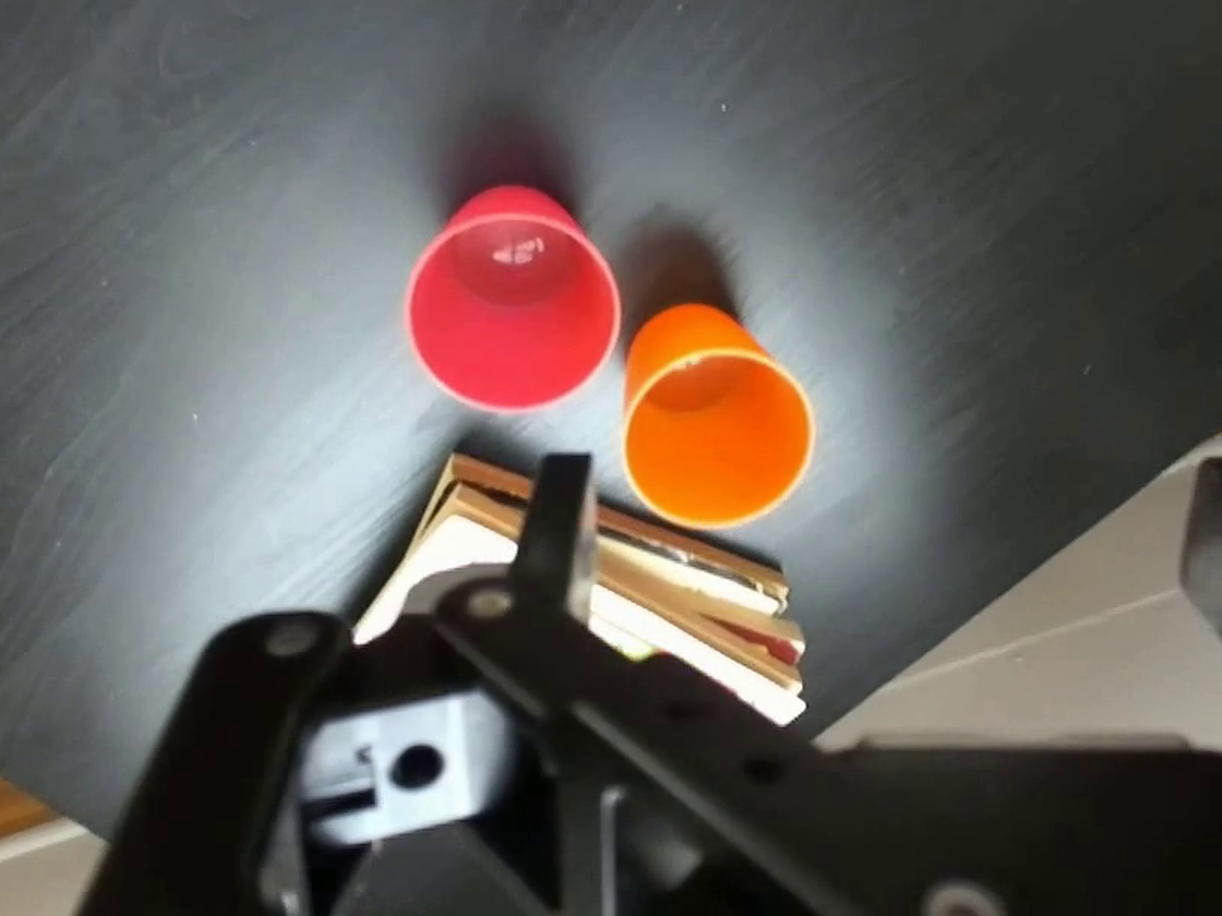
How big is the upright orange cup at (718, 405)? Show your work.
True span ~ 9.4 cm
Endpoints: (718, 308), (718, 528)
Apparent span = 528 - 308 = 220 px
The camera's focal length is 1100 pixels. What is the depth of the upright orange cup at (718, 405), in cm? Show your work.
Depth = focal length * true span / apparent span = 1100 * 9.4 / 220 = 47.0 cm
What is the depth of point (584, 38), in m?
0.45
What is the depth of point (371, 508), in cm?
51.3
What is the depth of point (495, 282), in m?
0.48
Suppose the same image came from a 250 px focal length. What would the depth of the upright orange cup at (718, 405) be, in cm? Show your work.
Depth = focal length * true span / apparent span = 250 * 9.4 / 220 = 10.7 cm
